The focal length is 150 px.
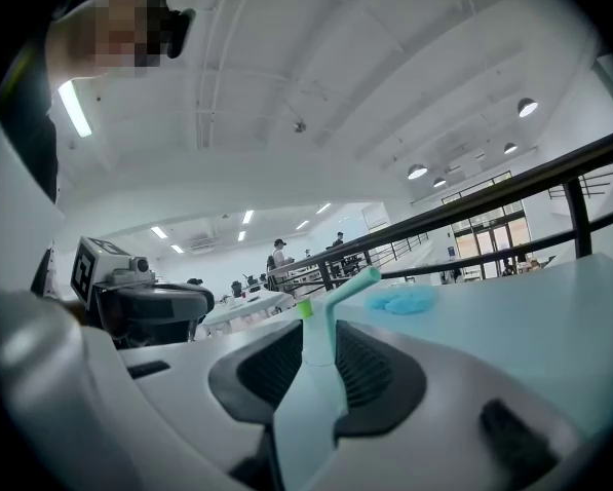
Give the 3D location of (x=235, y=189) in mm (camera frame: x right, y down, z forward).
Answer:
(-1340, -1051, 2706)

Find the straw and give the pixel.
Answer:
(333, 297)

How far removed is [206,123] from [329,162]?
9.956ft

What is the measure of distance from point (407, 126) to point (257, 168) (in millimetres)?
4272

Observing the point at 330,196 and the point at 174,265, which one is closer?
the point at 330,196

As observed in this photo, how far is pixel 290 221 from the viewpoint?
5672mm

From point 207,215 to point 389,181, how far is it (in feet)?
19.771

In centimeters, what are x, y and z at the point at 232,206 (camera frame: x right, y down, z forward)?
(-135.0, -69.9, 265.2)

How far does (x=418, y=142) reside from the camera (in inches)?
153.68

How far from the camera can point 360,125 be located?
3256mm

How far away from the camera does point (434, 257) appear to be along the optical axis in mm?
6967

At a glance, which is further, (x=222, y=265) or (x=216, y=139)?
(x=222, y=265)

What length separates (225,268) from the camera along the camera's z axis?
597.8 cm

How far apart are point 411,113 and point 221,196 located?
4.924 metres

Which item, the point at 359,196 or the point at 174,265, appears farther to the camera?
the point at 174,265

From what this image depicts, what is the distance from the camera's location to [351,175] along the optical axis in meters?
4.279

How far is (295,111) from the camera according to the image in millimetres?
2372

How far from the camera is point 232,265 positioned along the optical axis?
6082 mm
